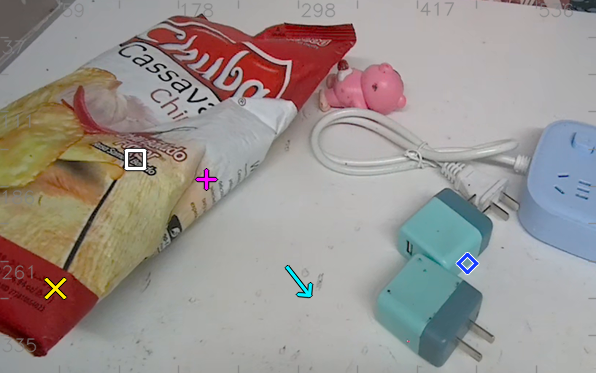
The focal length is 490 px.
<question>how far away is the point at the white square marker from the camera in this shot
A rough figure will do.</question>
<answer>Around 12 inches</answer>
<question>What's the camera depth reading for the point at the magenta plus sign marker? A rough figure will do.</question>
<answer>Around 12 inches</answer>
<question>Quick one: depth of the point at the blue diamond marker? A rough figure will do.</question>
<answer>Around 11 inches</answer>
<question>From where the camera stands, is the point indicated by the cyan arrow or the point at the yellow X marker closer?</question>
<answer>The point at the yellow X marker</answer>
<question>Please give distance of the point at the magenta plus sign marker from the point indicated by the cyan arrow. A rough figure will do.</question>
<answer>Around 4 inches</answer>
